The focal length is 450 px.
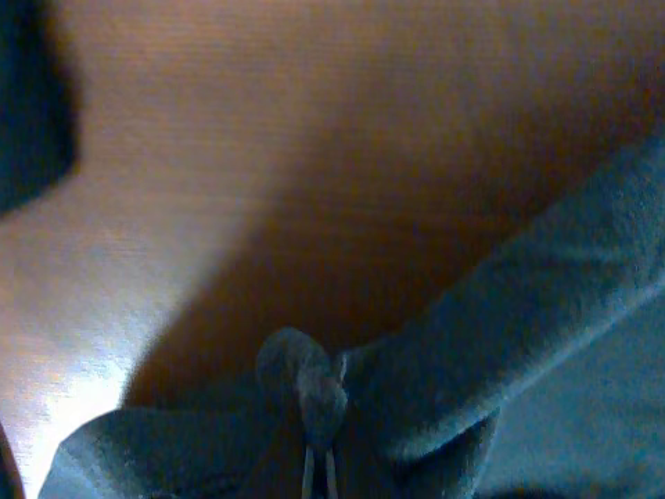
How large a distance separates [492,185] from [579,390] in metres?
0.100

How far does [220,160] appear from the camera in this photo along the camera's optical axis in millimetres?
180

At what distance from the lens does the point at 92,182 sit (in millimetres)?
183

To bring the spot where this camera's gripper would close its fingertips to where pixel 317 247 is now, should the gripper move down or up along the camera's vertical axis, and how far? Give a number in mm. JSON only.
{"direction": "up", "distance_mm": 35}

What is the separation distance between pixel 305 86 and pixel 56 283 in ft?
0.454

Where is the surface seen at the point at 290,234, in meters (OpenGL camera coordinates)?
(-0.018, 0.006, -0.187)

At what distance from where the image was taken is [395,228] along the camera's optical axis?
18.4cm

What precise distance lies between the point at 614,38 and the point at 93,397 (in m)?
0.267

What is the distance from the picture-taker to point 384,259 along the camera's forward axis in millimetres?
188

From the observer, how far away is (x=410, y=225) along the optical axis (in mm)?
183

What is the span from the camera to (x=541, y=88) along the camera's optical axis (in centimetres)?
16.8

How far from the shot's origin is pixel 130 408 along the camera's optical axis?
0.214 m

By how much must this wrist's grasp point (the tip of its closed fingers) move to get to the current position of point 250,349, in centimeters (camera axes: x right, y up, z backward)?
(-3.5, -1.1, -10.8)

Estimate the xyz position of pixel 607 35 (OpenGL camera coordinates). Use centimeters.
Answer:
(9.9, 7.7, -16.2)

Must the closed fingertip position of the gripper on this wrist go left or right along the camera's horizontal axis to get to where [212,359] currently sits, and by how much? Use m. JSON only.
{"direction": "left", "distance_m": 0.052}

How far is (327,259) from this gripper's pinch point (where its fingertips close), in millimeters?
98

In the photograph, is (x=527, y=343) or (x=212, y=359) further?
(x=212, y=359)

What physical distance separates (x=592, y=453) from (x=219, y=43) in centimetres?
23.7

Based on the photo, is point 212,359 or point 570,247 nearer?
point 570,247

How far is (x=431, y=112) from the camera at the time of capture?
17.2 cm

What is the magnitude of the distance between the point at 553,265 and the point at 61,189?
7.76 inches

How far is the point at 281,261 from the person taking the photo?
0.623 ft

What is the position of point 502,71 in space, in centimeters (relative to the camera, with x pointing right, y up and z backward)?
(6.3, 6.6, -16.7)

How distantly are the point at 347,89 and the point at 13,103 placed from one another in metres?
0.122
